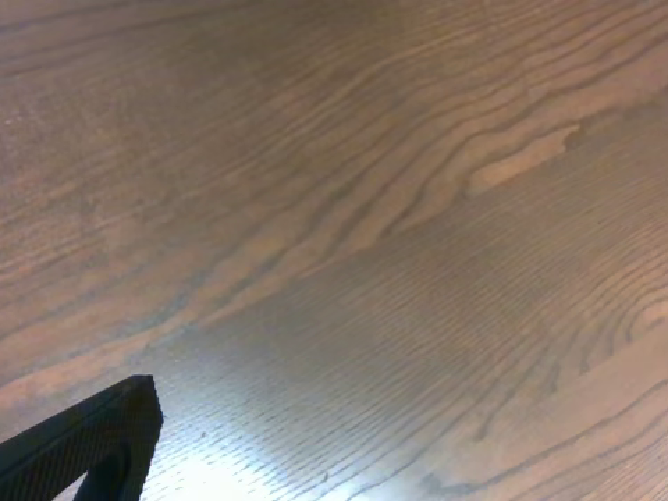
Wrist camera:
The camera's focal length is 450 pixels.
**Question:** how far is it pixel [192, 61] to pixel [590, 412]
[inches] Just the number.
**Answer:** 16.5

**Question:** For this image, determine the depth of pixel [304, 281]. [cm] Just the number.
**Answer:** 32.7

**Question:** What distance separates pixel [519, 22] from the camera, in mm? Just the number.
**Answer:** 359

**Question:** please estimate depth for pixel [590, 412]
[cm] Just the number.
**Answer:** 37.2

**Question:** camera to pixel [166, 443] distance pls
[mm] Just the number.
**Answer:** 310

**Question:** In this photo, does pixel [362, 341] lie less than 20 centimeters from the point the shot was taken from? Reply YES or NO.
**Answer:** NO

